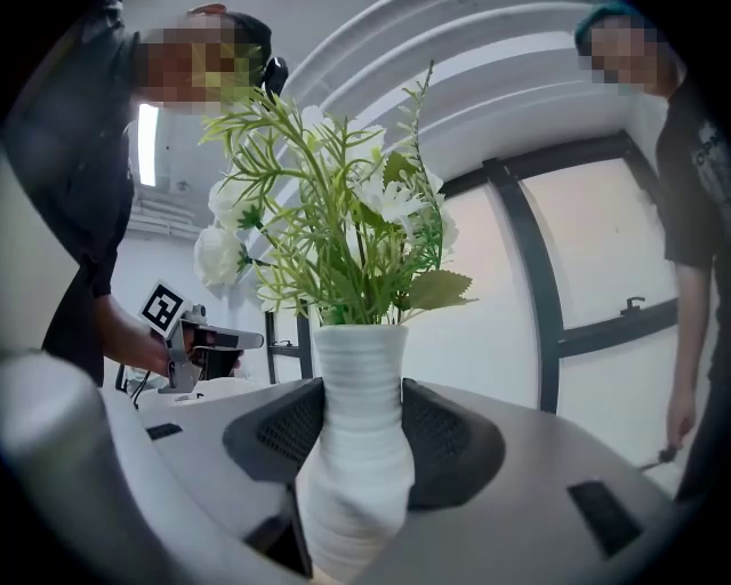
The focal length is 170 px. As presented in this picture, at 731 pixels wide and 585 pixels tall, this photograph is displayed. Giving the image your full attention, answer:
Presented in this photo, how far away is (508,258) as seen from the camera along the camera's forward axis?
638 millimetres

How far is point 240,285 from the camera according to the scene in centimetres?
224.1

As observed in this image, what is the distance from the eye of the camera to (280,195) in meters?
1.004

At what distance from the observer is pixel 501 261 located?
2.159 ft

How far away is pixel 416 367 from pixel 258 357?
192.9cm

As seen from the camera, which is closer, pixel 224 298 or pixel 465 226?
pixel 465 226

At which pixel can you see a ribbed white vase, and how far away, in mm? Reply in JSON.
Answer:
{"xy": [356, 457], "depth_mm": 86}

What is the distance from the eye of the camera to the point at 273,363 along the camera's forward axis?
198.1 centimetres

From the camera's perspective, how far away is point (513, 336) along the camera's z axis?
0.606 m

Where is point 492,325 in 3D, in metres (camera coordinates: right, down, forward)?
(0.580, 0.130, 0.669)

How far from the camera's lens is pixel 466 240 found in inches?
30.16

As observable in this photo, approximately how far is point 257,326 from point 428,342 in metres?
2.030

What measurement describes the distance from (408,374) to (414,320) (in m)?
0.306

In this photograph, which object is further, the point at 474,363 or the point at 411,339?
the point at 411,339

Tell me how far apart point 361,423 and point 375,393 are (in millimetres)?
22

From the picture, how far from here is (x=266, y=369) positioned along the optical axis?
1.928 metres

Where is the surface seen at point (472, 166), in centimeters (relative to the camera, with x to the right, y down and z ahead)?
(53.4, -64.1, 65.2)

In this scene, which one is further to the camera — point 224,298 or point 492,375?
point 224,298
